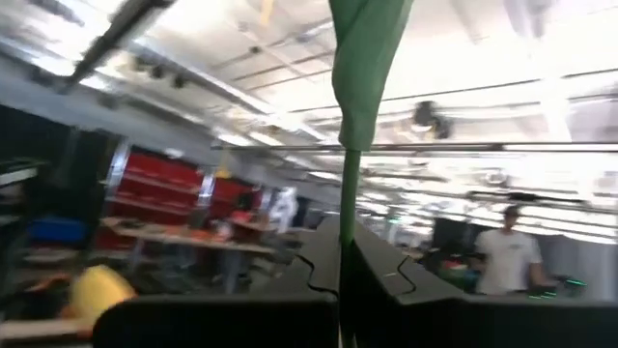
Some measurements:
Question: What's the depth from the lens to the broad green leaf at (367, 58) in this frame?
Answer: I'd say 8.5cm.

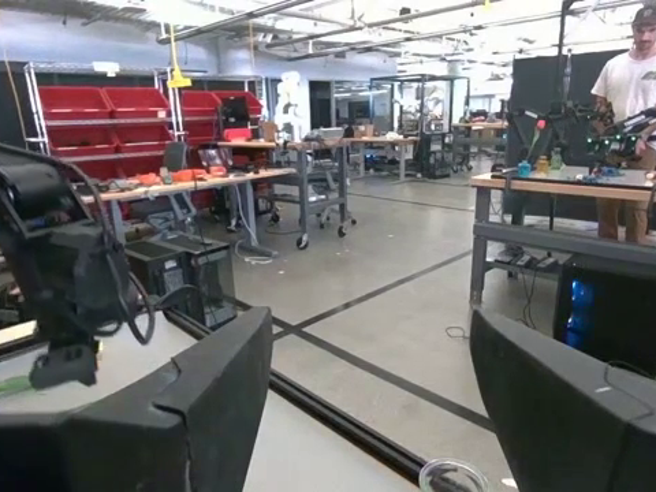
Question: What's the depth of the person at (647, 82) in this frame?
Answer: I'd say 257.6cm.

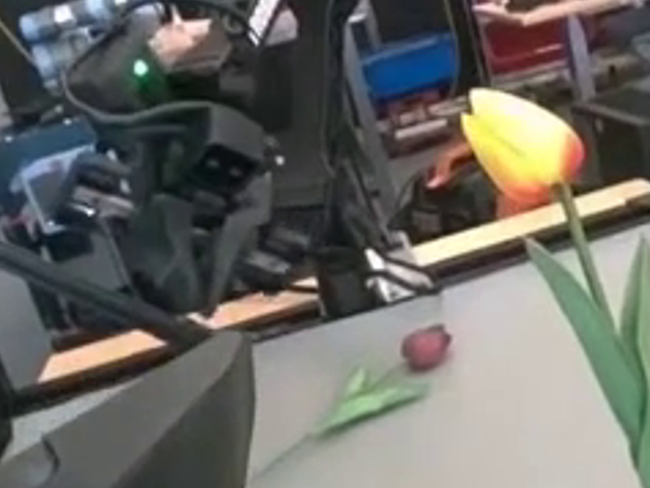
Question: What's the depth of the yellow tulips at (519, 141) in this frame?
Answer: I'd say 31.4cm.

